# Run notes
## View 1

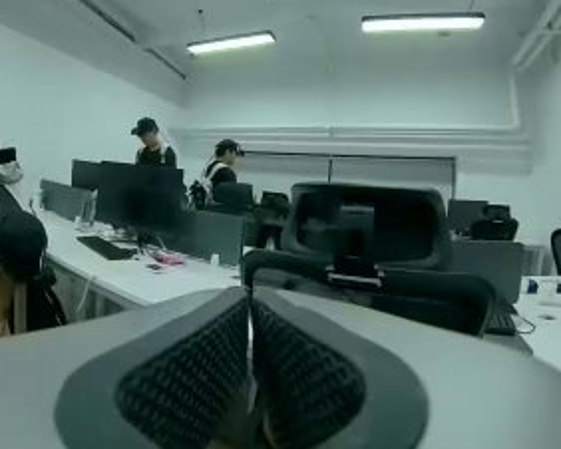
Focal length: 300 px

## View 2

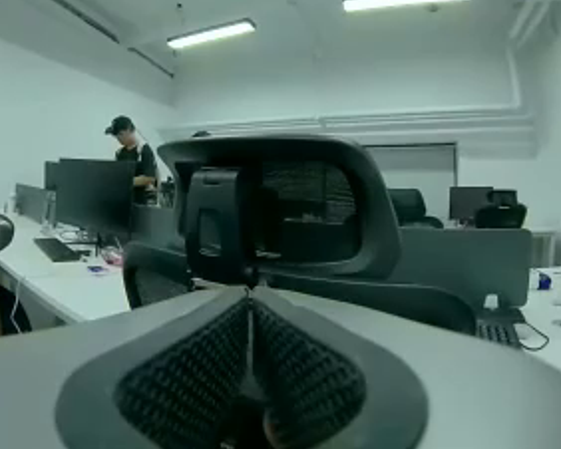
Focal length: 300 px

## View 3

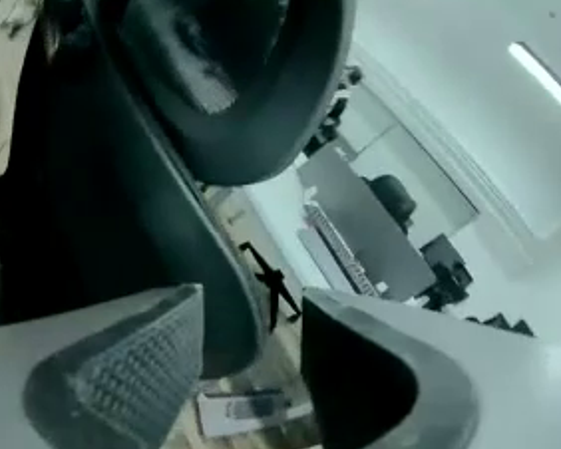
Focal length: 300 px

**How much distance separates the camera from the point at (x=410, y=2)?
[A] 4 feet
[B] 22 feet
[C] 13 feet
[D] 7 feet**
C

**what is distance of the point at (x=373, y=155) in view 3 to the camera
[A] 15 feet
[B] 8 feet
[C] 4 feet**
A

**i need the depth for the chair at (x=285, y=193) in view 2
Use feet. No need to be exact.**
1 foot

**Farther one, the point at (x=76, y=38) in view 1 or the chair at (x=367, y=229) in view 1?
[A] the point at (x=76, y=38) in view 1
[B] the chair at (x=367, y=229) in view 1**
A

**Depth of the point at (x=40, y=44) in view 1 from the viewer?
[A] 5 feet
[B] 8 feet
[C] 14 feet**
B

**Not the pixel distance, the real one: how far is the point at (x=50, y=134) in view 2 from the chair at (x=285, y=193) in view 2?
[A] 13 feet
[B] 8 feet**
A

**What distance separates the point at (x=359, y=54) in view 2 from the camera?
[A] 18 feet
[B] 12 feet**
B

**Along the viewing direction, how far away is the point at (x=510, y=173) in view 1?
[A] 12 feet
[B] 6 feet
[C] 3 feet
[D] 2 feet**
A

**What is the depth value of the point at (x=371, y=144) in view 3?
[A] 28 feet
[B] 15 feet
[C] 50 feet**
B

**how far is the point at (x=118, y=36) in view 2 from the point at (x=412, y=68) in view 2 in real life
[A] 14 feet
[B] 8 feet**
A

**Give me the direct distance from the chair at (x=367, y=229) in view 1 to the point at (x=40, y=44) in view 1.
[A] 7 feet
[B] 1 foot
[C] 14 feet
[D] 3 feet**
C

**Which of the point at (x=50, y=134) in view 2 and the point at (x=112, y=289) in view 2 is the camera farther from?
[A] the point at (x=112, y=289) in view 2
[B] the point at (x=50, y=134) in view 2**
B

